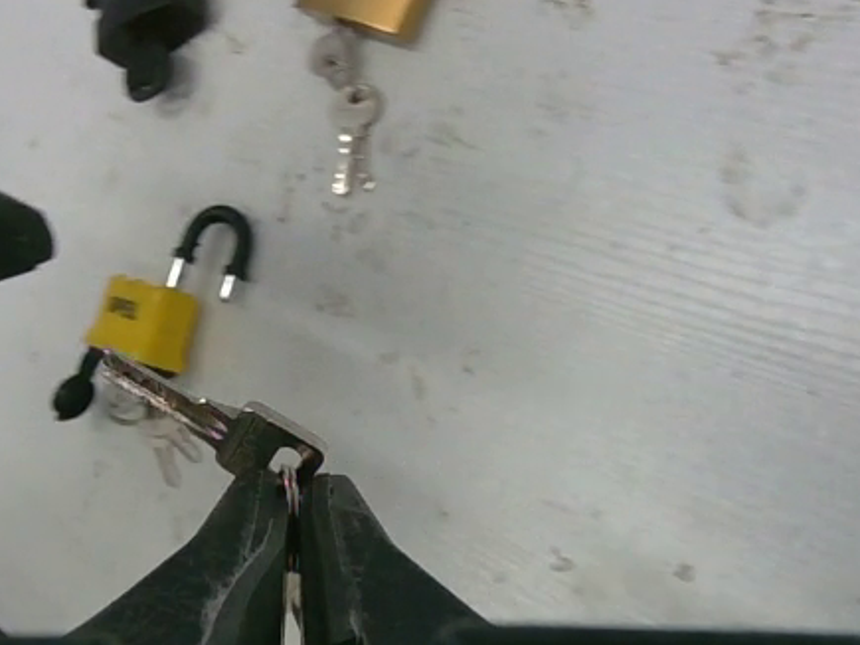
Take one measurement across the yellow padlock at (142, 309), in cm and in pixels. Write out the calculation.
Actual size ≈ 4.7 cm
Edge pixels: (108, 285), (190, 343)
Size in the image = √((190 − 108)² + (343 − 285)²) = 100 px
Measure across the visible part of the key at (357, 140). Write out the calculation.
Actual size ≈ 4.1 cm
Edge pixels: (357, 84), (357, 186)
Size in the image = 186 − 84 = 102 px
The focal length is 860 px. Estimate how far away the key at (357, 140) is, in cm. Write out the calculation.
Distance from the camera = focal length × actual size ÷ size in the image = 860 × 4.1 ÷ 102 = 34.6 cm
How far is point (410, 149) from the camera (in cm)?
32.2
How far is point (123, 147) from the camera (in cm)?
42.9
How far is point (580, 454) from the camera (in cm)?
27.1
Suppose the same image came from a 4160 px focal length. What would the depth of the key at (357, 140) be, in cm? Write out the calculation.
Distance from the camera = focal length × actual size ÷ size in the image = 4160 × 4.1 ÷ 102 = 167.2 cm
